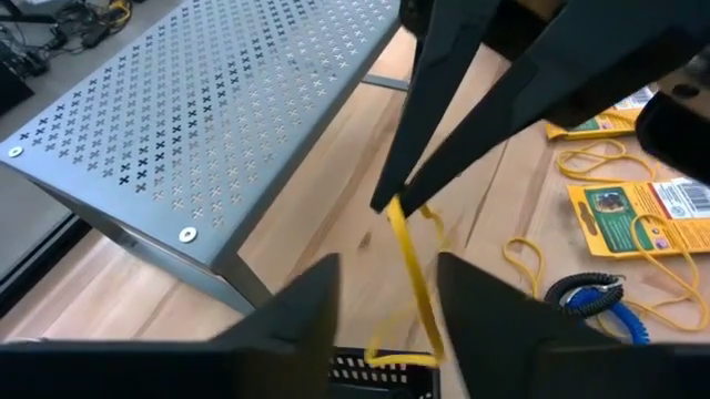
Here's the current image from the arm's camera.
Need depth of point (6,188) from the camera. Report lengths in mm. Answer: 1668 mm
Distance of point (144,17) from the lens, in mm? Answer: 2462 mm
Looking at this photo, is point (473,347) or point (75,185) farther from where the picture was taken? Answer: point (75,185)
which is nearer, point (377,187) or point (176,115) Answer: point (377,187)
